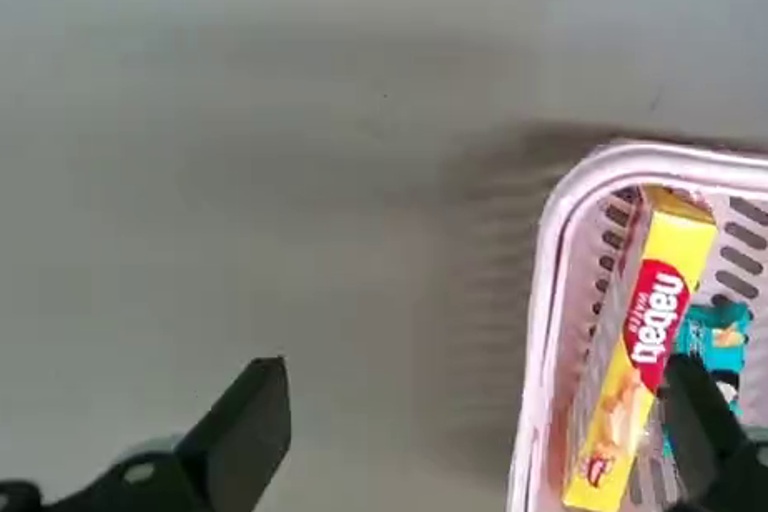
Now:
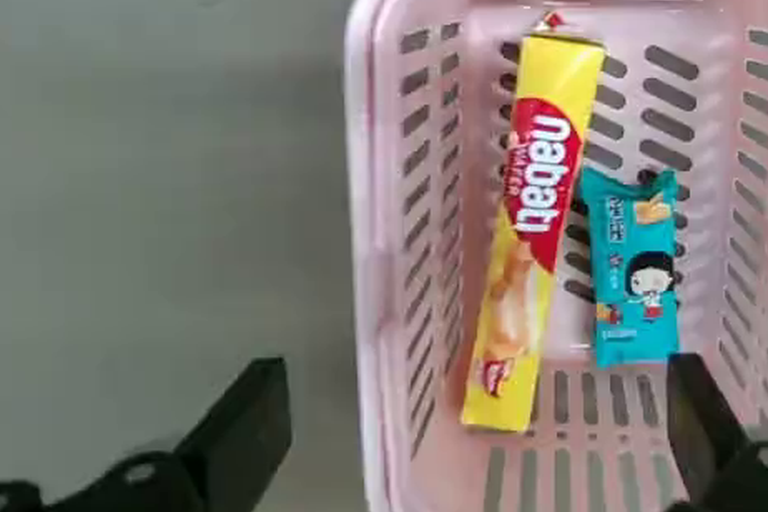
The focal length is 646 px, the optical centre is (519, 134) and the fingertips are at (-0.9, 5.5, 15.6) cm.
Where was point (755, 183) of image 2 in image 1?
out of view
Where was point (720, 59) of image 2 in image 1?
out of view
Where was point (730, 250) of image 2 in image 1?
out of view
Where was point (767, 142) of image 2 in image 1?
out of view
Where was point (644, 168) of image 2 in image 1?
[717, 293]
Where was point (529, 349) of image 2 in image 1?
[628, 452]
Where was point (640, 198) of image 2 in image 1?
[718, 326]
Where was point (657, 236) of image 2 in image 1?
[729, 358]
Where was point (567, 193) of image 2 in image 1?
[673, 334]
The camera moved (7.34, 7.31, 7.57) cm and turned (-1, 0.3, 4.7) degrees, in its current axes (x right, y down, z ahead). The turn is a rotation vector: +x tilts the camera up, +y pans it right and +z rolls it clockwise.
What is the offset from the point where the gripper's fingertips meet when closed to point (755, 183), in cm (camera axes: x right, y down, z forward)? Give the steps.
In image 1: out of view, so can't triangulate
Estimated depth: about 33.4 cm
Right of the camera = (x - centre x) * depth / focal length = (755 - 519) * 33.4 / 646 = 12.2 cm
Down from the camera = (y - centre y) * depth / focal length = (183 - 134) * 33.4 / 646 = 2.5 cm
Offset = (right, down, depth) - fingertips = (12.2, 2.5, 33.4) - (-0.9, 5.5, 15.6) = (13.1, -3.0, 17.8) cm
Would the fingertips close on that exact spot? no
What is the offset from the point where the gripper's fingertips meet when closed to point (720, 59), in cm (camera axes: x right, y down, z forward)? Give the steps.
In image 1: out of view, so can't triangulate
Estimated depth: about 36.6 cm
Right of the camera = (x - centre x) * depth / focal length = (720 - 519) * 36.6 / 646 = 11.4 cm
Down from the camera = (y - centre y) * depth / focal length = (59 - 134) * 36.6 / 646 = -4.2 cm
Offset = (right, down, depth) - fingertips = (11.4, -4.2, 36.6) - (-0.9, 5.5, 15.6) = (12.3, -9.7, 21.0) cm
Would the fingertips close on that exact spot? no
